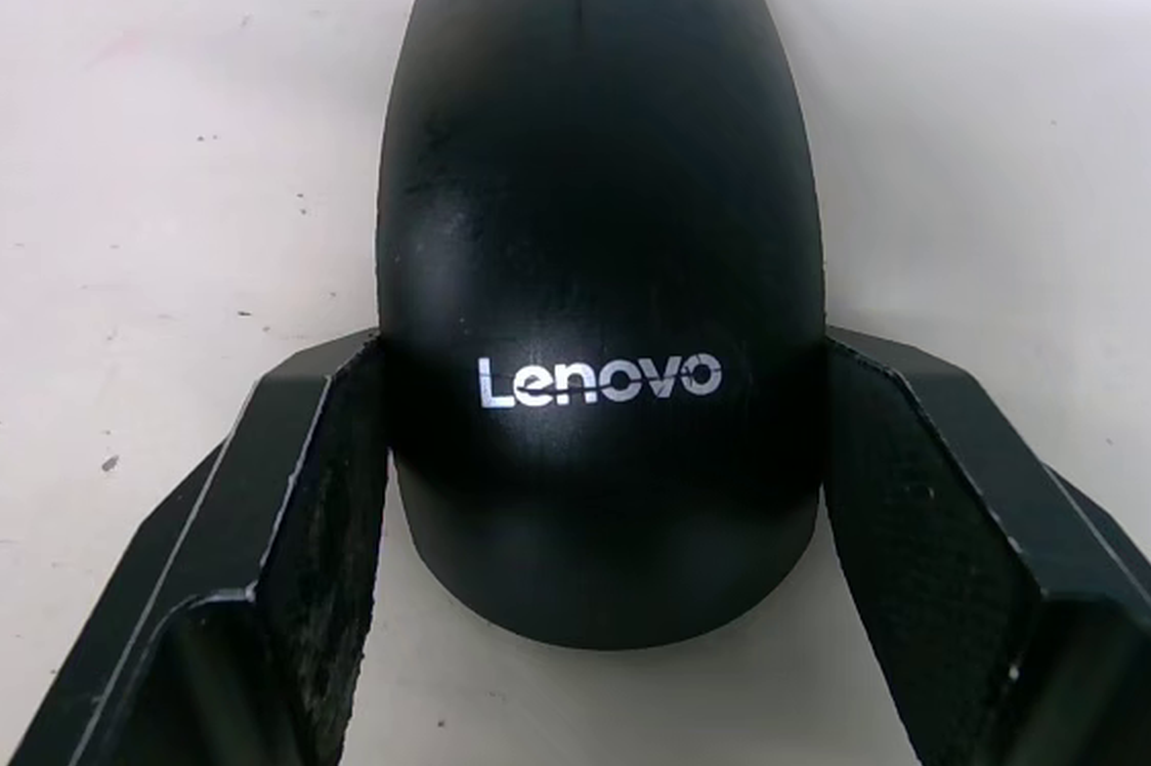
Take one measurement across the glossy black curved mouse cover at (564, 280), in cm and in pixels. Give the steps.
True size ≈ 5.5 cm
Edges: (379, 280), (822, 280)
Apparent size = 822 − 379 = 443 px
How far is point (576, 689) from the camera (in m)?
0.096
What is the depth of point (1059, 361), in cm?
10.4
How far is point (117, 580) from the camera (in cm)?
6.0
